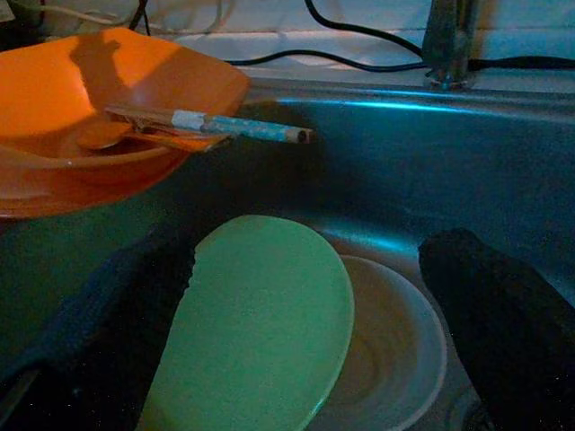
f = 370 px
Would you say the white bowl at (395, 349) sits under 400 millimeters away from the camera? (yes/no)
Yes

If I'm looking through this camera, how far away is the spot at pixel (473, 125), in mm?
299

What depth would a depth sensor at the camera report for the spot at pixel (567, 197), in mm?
282

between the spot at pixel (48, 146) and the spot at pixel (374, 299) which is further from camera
spot at pixel (374, 299)

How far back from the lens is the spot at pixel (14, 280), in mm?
232

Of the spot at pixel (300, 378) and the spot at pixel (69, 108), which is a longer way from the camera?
spot at pixel (69, 108)

